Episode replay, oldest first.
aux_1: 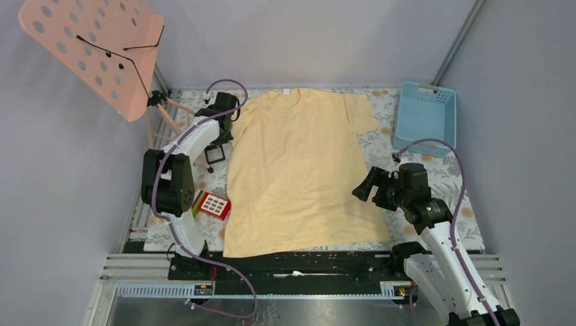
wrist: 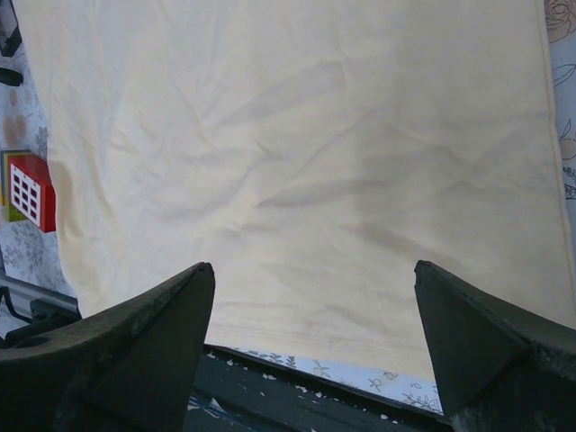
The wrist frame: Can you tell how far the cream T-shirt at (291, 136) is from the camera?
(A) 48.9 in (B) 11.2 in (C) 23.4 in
(B) 11.2 in
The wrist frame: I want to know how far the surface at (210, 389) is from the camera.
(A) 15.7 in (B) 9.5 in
(A) 15.7 in
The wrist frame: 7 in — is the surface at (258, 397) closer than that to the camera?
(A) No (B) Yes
(A) No
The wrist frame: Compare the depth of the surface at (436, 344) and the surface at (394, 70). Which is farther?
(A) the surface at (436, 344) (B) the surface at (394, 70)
(B) the surface at (394, 70)
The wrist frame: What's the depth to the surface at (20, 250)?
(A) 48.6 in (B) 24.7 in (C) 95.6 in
(B) 24.7 in
